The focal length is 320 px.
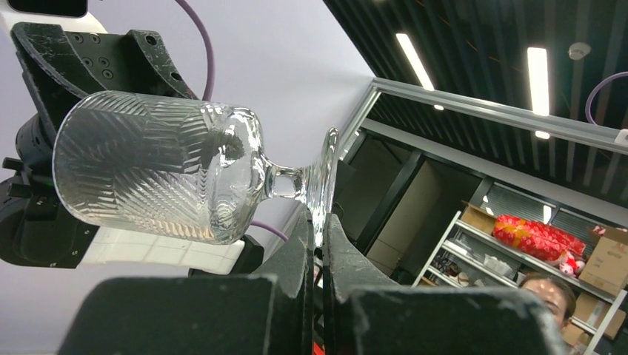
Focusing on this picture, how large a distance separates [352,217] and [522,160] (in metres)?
2.217

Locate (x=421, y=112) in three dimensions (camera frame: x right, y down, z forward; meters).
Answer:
(1.203, -0.766, 3.778)

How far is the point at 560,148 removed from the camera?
2848mm

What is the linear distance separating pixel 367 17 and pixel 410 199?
8.371ft

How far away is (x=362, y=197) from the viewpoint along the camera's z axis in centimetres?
466.2

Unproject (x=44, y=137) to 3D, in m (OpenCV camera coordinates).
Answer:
(-0.190, -0.027, 0.219)

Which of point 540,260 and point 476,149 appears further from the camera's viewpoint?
point 476,149

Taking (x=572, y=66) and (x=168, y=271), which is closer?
(x=168, y=271)

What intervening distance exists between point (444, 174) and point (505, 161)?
0.825m

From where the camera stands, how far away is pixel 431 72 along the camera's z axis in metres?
2.869

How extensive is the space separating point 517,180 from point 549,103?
4.997ft

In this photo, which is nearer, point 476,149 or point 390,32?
point 390,32

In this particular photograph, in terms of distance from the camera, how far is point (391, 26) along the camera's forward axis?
2.593 meters

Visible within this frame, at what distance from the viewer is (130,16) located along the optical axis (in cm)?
53.8

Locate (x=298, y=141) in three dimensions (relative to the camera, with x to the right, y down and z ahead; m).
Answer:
(-0.056, -0.098, 0.872)

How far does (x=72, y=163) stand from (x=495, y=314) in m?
0.153

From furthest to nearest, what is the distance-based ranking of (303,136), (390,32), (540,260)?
(540,260) > (390,32) > (303,136)

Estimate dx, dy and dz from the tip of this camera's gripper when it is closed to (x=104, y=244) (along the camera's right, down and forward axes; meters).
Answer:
(-0.196, 0.042, 0.138)

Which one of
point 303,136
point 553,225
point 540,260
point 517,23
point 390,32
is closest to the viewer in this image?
point 303,136

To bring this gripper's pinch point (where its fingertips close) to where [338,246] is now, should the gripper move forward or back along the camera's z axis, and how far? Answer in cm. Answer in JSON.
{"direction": "back", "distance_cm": 5.0}

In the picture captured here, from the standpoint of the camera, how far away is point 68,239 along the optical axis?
26.1 centimetres

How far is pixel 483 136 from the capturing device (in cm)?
344.2

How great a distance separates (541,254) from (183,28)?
3.522m

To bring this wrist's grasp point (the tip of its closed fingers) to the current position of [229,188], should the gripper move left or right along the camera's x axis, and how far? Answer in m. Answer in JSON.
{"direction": "left", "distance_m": 0.038}

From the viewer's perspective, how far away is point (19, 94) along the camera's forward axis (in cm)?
49.7

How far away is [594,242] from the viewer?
3023mm

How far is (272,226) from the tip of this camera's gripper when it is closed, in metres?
0.797
